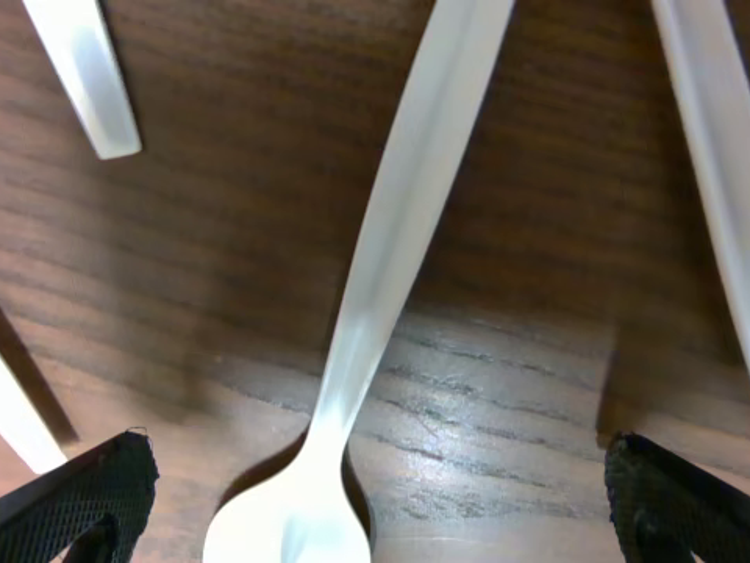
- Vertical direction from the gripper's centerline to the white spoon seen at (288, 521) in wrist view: down
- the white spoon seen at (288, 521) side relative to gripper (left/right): left
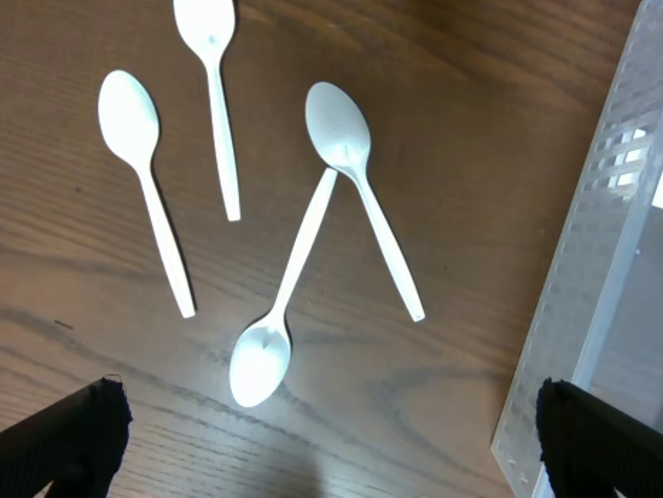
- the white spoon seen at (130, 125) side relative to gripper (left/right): left
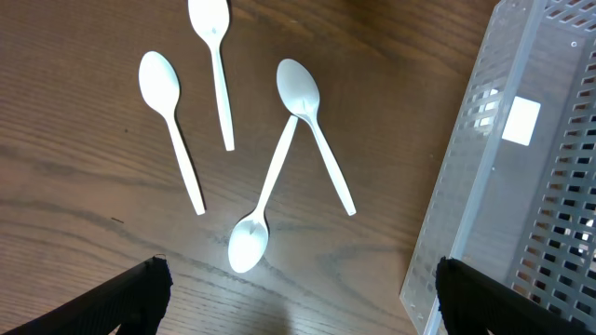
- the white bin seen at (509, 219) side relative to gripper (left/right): right
